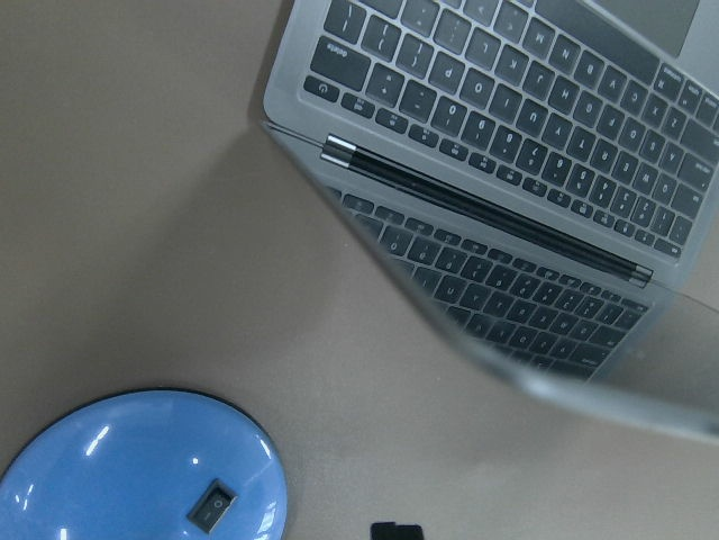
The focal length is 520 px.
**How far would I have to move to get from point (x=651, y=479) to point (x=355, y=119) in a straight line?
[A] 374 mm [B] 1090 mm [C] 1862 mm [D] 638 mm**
A

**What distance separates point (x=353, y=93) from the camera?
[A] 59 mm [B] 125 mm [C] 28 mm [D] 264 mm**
D

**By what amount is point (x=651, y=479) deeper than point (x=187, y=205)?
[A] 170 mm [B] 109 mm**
A

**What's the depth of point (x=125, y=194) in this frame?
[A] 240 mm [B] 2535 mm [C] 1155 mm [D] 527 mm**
A

